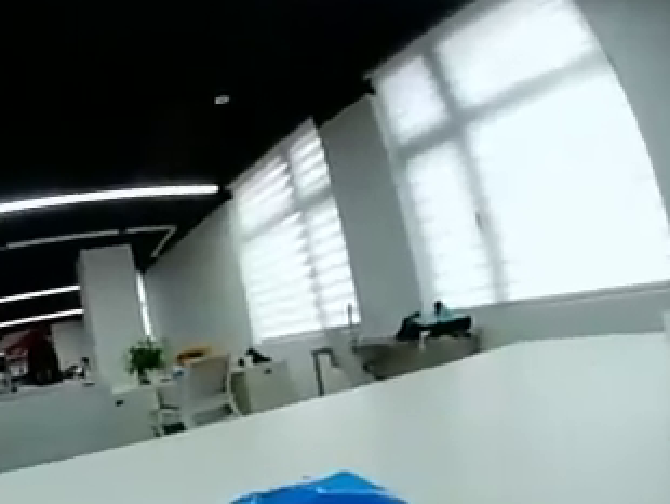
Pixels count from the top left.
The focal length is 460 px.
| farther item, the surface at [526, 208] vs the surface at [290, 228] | the surface at [290, 228] |
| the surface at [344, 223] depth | 3.61 m |
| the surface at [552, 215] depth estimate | 2.24 m |
